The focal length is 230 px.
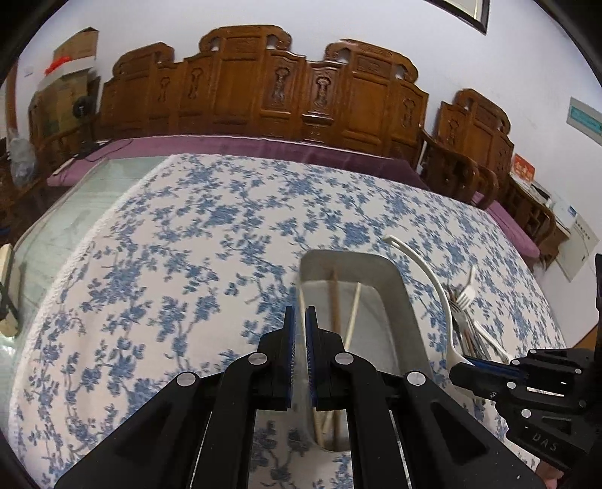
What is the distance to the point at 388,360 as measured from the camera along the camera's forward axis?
23.0 centimetres

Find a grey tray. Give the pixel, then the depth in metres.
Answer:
(403, 295), 0.245 metres

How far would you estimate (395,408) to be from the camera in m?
0.06

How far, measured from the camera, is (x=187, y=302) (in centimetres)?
24.7

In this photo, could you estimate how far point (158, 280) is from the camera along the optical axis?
0.26 meters

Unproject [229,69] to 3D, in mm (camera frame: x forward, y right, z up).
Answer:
(896, -381, 999)

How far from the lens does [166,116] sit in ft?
3.28

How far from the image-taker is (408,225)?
1.452 feet

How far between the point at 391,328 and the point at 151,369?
27.7 cm

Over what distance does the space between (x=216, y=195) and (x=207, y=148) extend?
2.150 feet

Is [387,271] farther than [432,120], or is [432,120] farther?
[432,120]

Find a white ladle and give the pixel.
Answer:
(432, 278)

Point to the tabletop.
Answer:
(158, 240)

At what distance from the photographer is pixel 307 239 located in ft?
1.18

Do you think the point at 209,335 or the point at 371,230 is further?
the point at 371,230

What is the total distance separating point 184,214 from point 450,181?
967mm

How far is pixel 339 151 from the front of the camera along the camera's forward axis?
103.5 centimetres

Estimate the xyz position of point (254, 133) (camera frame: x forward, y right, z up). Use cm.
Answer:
(107.9, -24.1, 64.4)

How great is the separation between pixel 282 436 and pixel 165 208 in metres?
0.40

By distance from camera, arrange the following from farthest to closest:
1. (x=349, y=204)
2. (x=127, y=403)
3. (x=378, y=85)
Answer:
(x=378, y=85), (x=349, y=204), (x=127, y=403)
